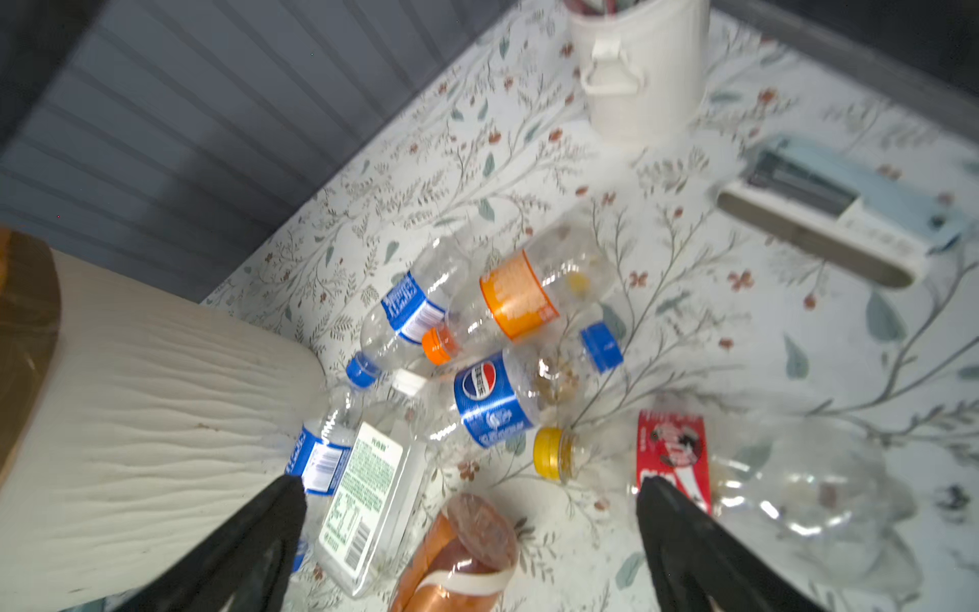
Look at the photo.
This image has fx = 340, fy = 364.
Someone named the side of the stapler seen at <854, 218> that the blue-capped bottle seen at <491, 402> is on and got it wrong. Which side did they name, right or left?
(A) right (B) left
A

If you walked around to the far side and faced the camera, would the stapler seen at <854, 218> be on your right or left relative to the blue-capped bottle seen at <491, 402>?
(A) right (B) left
B

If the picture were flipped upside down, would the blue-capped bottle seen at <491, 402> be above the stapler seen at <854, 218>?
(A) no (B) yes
B

